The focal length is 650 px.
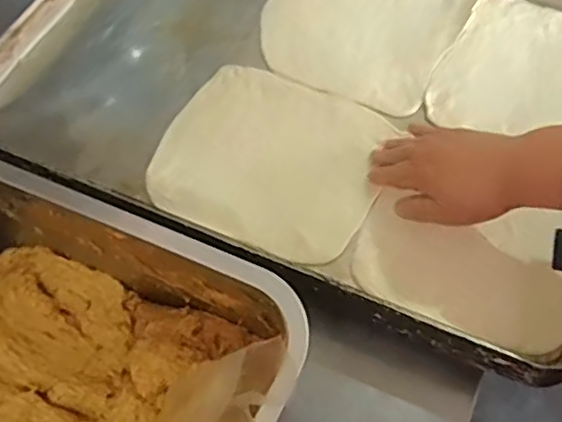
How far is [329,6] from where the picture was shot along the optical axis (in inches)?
27.06

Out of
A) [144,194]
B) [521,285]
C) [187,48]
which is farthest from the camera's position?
[187,48]

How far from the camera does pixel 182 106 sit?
632mm

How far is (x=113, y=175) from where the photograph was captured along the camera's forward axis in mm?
632

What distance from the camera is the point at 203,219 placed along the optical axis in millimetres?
569

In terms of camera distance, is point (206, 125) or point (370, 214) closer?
point (370, 214)

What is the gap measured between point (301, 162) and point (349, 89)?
3.65 inches

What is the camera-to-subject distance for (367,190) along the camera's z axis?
56.7cm

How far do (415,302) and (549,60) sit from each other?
0.29 metres

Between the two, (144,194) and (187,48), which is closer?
(144,194)

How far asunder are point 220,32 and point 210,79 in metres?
0.07

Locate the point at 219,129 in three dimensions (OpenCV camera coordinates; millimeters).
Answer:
(-55, -76, 617)

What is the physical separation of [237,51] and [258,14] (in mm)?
60

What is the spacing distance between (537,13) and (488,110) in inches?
5.60

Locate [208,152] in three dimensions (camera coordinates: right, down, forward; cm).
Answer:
(-6.4, -5.3, 60.6)

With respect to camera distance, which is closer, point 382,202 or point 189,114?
point 382,202

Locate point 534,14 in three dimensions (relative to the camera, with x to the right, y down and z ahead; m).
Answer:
(0.265, -0.206, 0.654)

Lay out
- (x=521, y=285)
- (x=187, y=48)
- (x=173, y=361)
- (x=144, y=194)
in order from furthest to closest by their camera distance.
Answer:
1. (x=187, y=48)
2. (x=144, y=194)
3. (x=521, y=285)
4. (x=173, y=361)

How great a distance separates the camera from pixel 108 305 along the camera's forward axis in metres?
0.54

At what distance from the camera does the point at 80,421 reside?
51.3cm

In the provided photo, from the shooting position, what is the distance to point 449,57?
2.079ft

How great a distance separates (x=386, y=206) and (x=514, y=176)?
0.14 m

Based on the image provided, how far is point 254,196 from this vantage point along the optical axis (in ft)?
1.90
